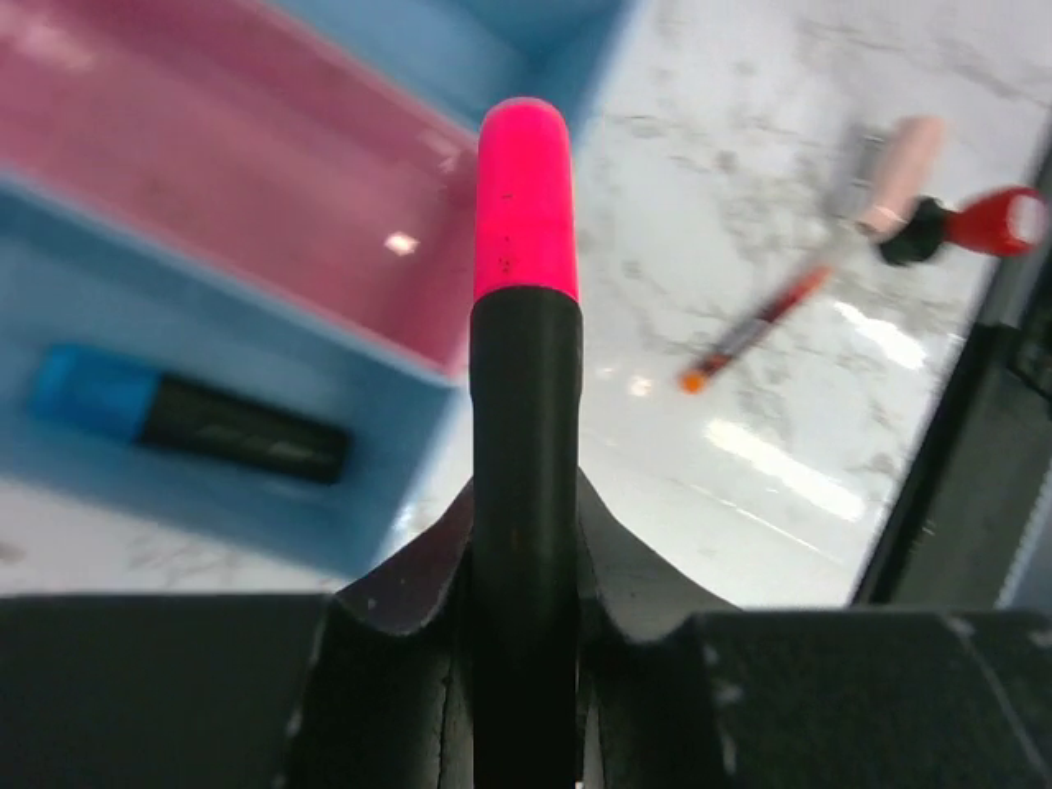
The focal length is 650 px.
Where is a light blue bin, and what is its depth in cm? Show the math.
Location: (83, 280)
Edge pixels: (126, 511), (232, 280)
Size in pixels = sqrt((232 - 126)^2 + (511 - 280)^2) = 254 px
Real size: about 9.2 cm
Distance = focal length * real size / size in pixels = 650 * 9.2 / 254 = 23.5 cm
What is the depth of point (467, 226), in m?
0.27
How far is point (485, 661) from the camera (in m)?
0.08
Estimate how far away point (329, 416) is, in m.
0.27
